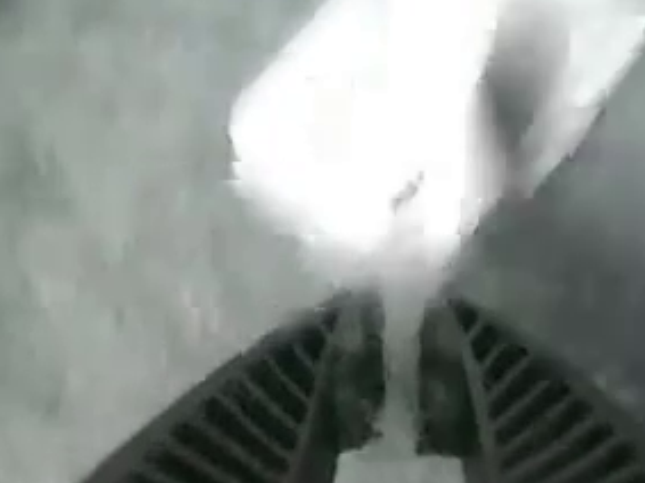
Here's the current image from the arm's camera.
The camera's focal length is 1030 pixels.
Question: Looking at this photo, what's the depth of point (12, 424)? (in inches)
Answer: 5.9 in, roughly.

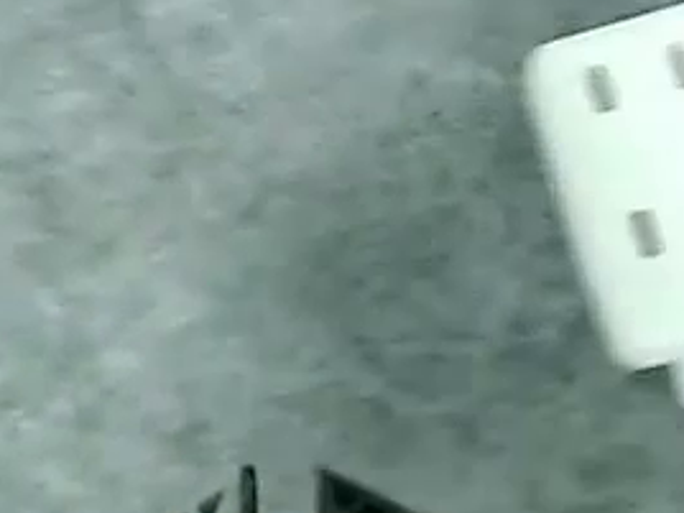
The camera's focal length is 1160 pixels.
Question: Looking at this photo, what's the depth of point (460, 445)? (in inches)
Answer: 6.2 in, roughly.

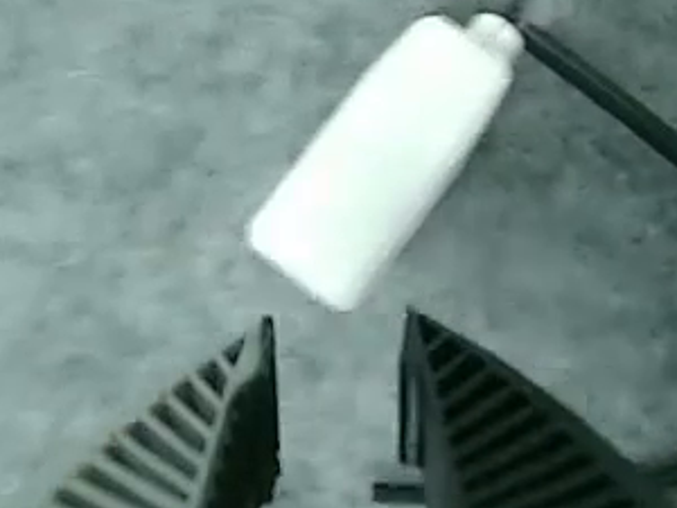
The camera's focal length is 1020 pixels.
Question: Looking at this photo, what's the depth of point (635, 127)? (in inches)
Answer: 6.4 in, roughly.

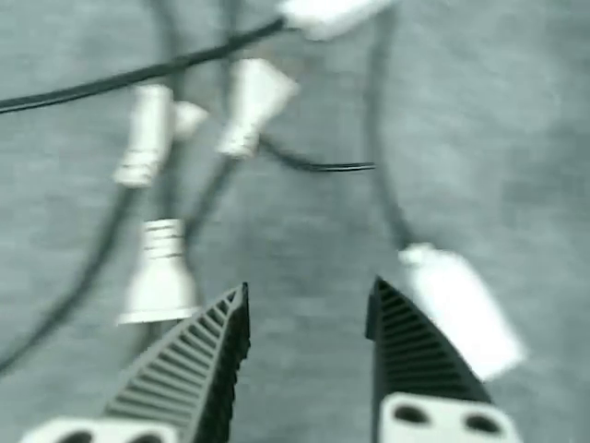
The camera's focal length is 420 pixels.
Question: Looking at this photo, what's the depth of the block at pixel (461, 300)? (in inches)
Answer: 6.5 in, roughly.

